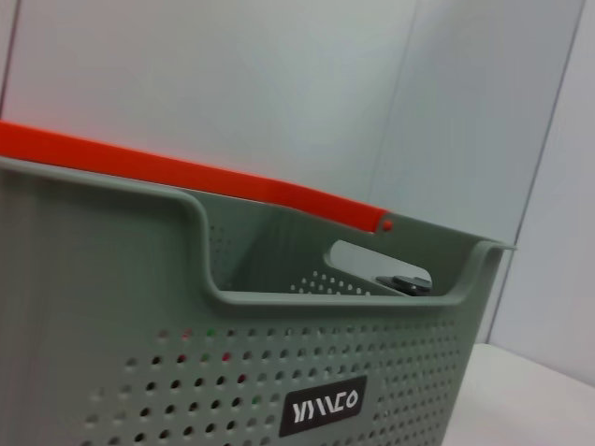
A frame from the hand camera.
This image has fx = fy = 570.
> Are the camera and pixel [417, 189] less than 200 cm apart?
Yes
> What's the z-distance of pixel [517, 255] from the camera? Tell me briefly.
Roughly 94.0 cm.
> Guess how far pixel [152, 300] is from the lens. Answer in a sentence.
The depth is 20.2 cm.
